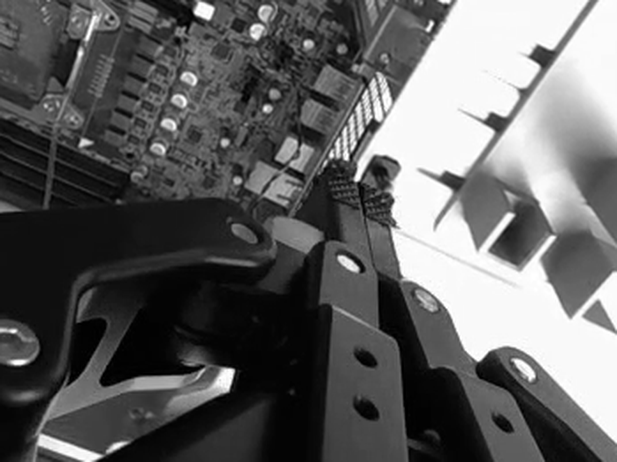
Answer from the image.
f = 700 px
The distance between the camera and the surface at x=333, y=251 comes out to 12.1 centimetres.
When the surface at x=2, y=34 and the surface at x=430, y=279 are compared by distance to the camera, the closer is the surface at x=2, y=34.
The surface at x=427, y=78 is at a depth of 19.2 centimetres.
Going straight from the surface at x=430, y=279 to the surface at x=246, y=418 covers 35.6 centimetres.
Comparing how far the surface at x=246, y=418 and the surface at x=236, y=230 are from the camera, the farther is the surface at x=236, y=230.
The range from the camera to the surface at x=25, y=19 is 33.0 centimetres.
